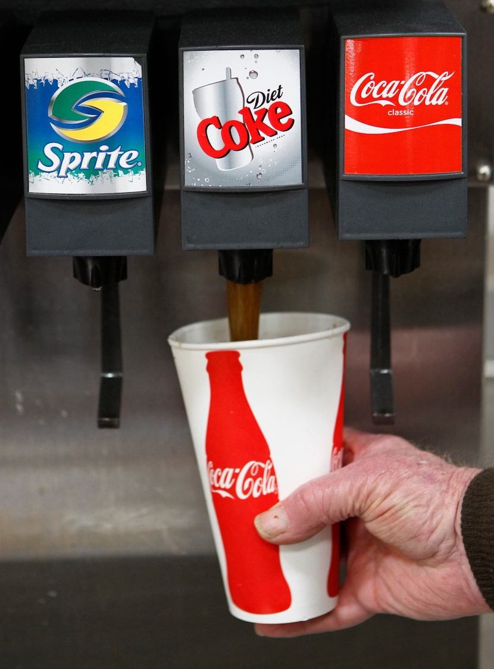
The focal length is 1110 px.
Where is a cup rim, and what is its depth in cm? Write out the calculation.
Location: (260, 343)
Endpoints: (168, 340), (349, 324)
Span in pixels = √((349 − 168)² + (340 − 324)²) = 182 px
Actual span ≈ 9.7 cm
Depth = focal length × actual span ÷ span in pixels = 1110 × 9.7 ÷ 182 = 59.2 cm
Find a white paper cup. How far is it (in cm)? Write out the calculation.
Location: (267, 452)
Endpoints: (262, 315), (275, 620)
Span in pixels = √((275 − 262)² + (620 − 315)²) = 305 px
Actual span ≈ 16.5 cm
Depth = focal length × actual span ÷ span in pixels = 1110 × 16.5 ÷ 305 = 60.0 cm
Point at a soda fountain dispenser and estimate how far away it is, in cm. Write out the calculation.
Location: (91, 158)
Endpoints: (81, 15), (108, 426)
Span in pixels = √((108 − 81)² + (426 − 15)²) = 412 px
Actual span ≈ 19.5 cm
Depth = focal length × actual span ÷ span in pixels = 1110 × 19.5 ÷ 412 = 52.5 cm
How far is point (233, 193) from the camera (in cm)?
53.0
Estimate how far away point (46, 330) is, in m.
0.671
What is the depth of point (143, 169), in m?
0.526
